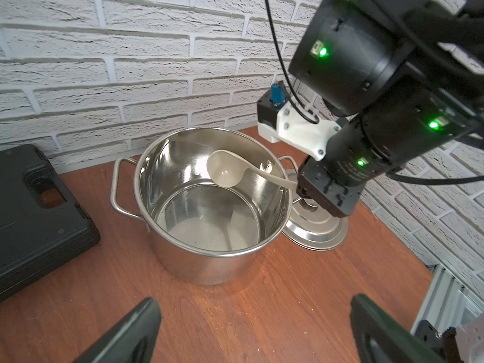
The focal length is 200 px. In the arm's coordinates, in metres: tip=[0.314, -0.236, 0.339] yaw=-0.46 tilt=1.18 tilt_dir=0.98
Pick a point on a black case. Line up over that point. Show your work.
Black case: pixel (18, 213)
Where the gripper would land: (196, 349)
Error right in the image ≈ -0.310 m
Error up in the image ≈ 0.157 m
Image right, in the arm's axes = (cos(yaw), sin(yaw)) = (cos(-0.46), sin(-0.46)) = (0.896, -0.444)
Image up, in the arm's axes = (-sin(yaw), cos(yaw)) = (0.444, 0.896)
Move = error right · image right + error up · image up = -0.310 · (0.896, -0.444) + 0.157 · (0.444, 0.896) = (-0.208, 0.278) m
Target = tip + move = (0.314, -0.236) + (-0.208, 0.278) = (0.106, 0.042) m
Length of the move = √((-0.208)² + 0.278²) = 0.347 m
Lined up before the move (within 0.02 m)? 0.347 ≥ 0.02, so no
